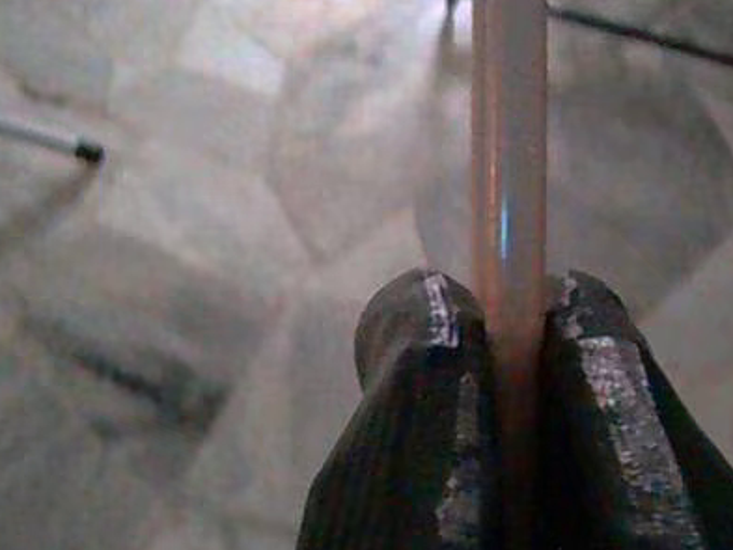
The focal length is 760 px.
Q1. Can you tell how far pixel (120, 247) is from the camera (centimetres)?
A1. 92.1 cm.

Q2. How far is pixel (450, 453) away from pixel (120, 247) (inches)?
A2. Around 35.8 in.

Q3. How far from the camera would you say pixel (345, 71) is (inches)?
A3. The depth is 42.1 in.

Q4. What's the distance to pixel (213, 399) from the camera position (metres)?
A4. Looks like 0.816 m.

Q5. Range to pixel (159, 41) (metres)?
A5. It's 1.110 m away.

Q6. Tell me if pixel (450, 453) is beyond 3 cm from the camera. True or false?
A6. true

